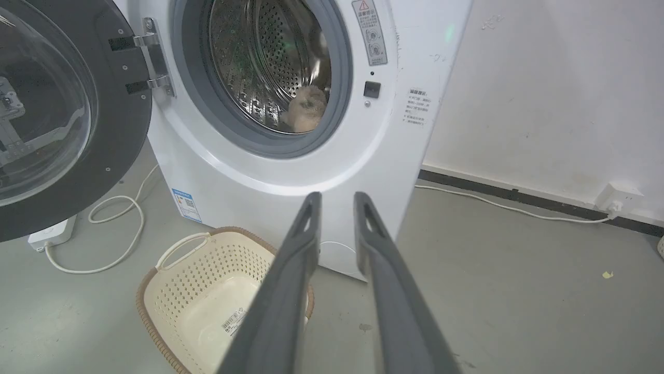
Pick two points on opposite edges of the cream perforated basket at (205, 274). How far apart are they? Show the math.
Physical size ≈ 26.1 cm
Opposite edges: (164, 355), (230, 227)
Apparent size = √((230 - 164)² + (355 - 227)²) = 144 px
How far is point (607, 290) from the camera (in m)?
0.66
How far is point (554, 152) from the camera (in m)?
0.81
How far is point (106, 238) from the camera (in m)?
0.73
